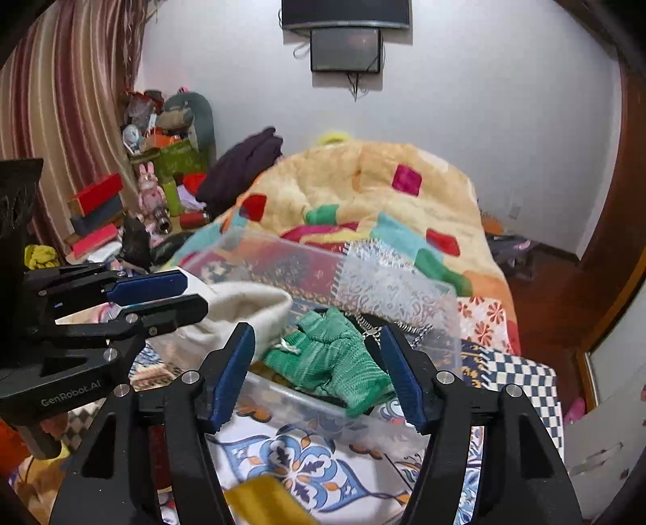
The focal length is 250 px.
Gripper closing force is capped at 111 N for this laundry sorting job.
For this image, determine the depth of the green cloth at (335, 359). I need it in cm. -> 16.3
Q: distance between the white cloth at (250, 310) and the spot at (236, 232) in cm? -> 13.2
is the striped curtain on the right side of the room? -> No, it's on the left.
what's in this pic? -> Black and blue gripper arms reach toward a clear plastic bin of clothes in a cluttered bedroom.
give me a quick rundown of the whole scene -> A clear bin holding green, white and dark fabric sits in front of the gripper on patterned cloth. Behind it is a heap covered by a colorful yellowish blanket, with a pile of boxes and a pink bunny figure to the left. A striped curtain hangs on the left and dark screen-like panels are mounted on the pale back wall.
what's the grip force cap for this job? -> The closing force is capped at 111 N.
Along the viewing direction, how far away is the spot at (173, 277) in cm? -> 15.3
